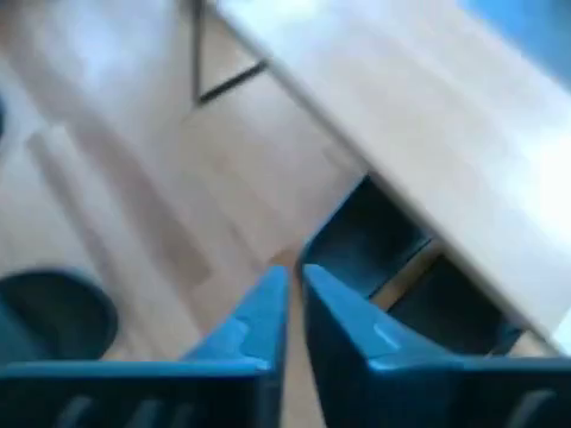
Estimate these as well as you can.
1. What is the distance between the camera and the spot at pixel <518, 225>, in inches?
10.7
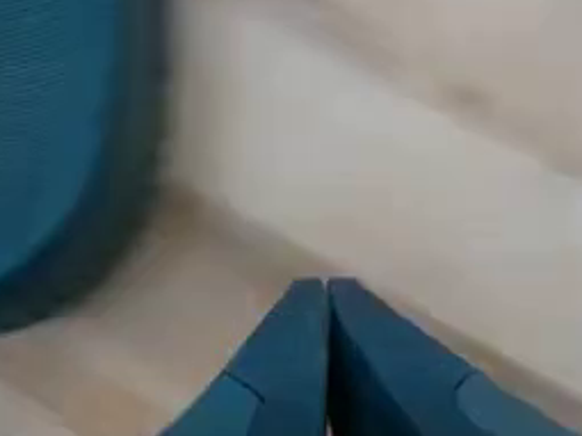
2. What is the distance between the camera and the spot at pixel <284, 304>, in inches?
3.8
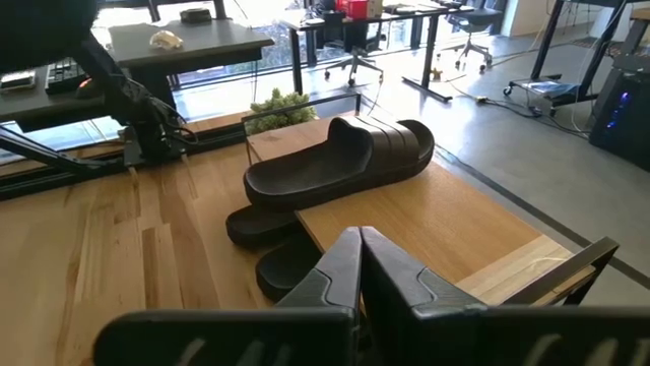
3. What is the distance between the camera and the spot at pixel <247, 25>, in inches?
47.5
